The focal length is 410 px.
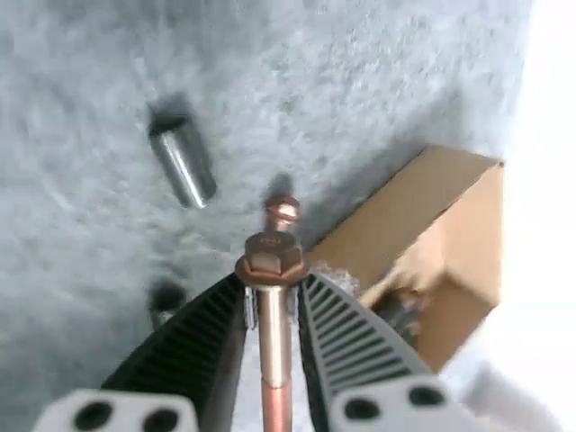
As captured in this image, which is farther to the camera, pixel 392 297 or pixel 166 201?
pixel 392 297

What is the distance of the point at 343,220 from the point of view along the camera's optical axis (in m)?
0.258

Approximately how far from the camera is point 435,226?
1.077 ft

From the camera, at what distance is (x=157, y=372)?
0.278ft

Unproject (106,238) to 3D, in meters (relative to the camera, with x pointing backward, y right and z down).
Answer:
(-0.169, -0.075, 0.010)

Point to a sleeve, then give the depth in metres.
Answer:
(182, 162), 0.163 metres

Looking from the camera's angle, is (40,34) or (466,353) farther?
(466,353)

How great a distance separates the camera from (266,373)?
0.402 ft

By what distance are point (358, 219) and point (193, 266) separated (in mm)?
106

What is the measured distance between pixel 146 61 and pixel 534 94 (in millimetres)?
317

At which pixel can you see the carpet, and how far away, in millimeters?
(405, 81), 247 millimeters

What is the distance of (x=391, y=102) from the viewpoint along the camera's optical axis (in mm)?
246

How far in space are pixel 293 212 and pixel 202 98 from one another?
7.2 cm

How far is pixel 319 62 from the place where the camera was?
0.203m

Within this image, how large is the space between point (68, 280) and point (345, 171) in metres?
0.155

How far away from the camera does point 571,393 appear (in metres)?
0.455

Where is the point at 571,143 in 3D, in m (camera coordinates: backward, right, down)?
(-0.331, 0.232, -0.058)

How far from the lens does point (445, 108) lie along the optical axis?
28.3 cm

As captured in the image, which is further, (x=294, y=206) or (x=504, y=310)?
(x=504, y=310)

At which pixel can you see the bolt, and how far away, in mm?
[272,266], 107 mm
